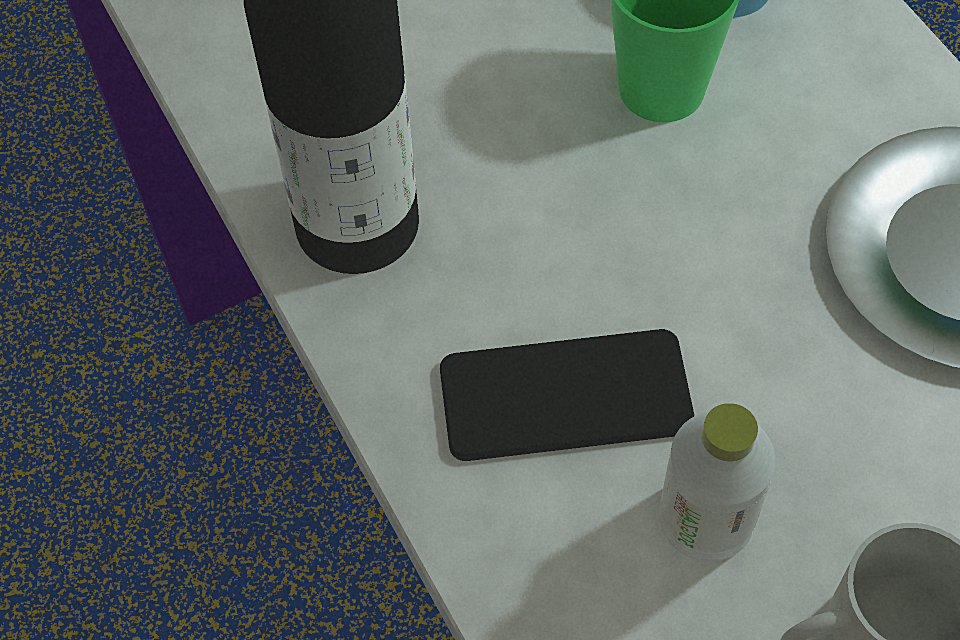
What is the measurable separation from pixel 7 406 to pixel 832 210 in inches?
45.79

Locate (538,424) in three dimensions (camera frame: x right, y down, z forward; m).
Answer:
(0.038, 0.068, 0.985)

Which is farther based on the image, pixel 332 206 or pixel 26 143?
pixel 26 143

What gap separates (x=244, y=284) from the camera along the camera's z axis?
1900mm

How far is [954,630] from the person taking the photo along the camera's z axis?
0.907 m

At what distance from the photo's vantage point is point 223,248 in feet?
5.964

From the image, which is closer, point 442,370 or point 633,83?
point 442,370

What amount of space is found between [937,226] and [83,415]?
1140 mm

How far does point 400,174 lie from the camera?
3.246 ft

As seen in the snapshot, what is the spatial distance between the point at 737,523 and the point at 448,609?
184 millimetres

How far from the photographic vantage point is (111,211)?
6.569 feet

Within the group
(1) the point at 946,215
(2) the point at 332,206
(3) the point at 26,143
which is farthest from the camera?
(3) the point at 26,143

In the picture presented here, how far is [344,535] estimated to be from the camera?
1765 mm

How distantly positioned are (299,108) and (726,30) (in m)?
0.317

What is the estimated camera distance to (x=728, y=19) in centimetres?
102.5

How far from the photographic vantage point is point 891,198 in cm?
106.9

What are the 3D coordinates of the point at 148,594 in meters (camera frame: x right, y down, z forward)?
(-0.377, 0.312, 1.734)

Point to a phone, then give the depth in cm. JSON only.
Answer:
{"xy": [564, 394], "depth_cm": 99.6}
